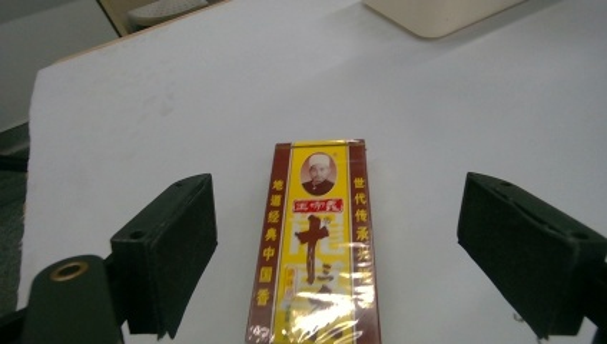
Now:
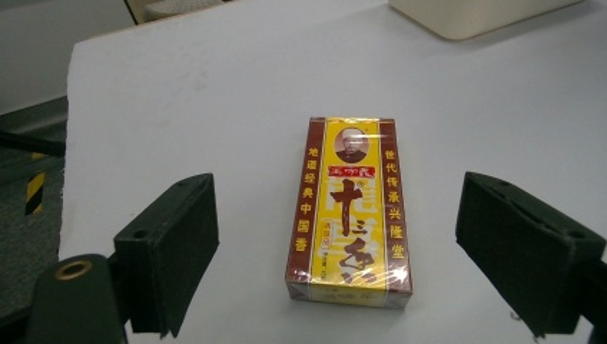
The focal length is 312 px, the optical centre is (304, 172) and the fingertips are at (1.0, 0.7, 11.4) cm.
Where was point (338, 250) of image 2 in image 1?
[302, 302]
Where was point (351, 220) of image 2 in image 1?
[316, 264]
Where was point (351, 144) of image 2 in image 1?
[318, 172]
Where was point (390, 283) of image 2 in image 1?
[357, 337]
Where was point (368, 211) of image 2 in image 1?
[335, 252]
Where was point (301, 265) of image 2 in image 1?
[262, 322]
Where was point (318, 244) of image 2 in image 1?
[281, 295]
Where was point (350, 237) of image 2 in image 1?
[314, 285]
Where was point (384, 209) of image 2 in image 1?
[352, 250]
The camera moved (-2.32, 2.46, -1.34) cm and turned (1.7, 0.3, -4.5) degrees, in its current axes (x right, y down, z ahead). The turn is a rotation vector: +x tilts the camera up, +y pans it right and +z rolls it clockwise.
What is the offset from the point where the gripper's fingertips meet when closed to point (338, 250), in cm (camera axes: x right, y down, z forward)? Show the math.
In image 1: (302, 302)
Lens distortion: small
With the camera's turn undone = (302, 302) rotated by (-1.7, -0.3, 4.5) degrees = (290, 312)
Disparity in y = 312 - 250 = 62 px
Pixels from centre = 312 - 172 = 140 px
Depth = (focal length × move down - pixels from centre × move ahead) / disparity = (312 × 2.46 - 140 × (-1.34)) / 62 = (767.52 - (-187.6)) / 62 = 955.12 / 62 = 15.4 cm
Right of the camera = (x - centre x) × depth / focal length = (338 - 304) × 15.4 / 312 = 1.7 cm
Down from the camera = (y - centre y) × depth / focal length = (250 - 172) × 15.4 / 312 = 3.9 cm
From the fingertips = (right, down, depth) - fingertips = (1.7, 3.9, 15.4) - (1.0, 0.7, 11.4) = (0.7, 3.2, 4.0) cm
Would closing now pinch that exact spot? no
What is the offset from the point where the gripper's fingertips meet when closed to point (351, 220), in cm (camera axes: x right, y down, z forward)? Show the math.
In image 1: (316, 264)
Lens distortion: small
With the camera's turn undone = (316, 264) rotated by (-1.7, -0.3, 4.5) degrees = (307, 275)
Disparity in y = 275 - 220 = 55 px
Pixels from centre = 275 - 172 = 103 px
Depth = (focal length × move down - pixels from centre × move ahead) / disparity = (312 × 2.46 - 103 × (-1.34)) / 55 = (767.52 - (-138.02)) / 55 = 905.54 / 55 = 16.5 cm
Right of the camera = (x - centre x) × depth / focal length = (351 - 304) × 16.5 / 312 = 2.5 cm
Down from the camera = (y - centre y) × depth / focal length = (220 - 172) × 16.5 / 312 = 2.5 cm
From the fingertips = (right, down, depth) - fingertips = (2.5, 2.5, 16.5) - (1.0, 0.7, 11.4) = (1.5, 1.8, 5.1) cm
Would closing now pinch that exact spot? no
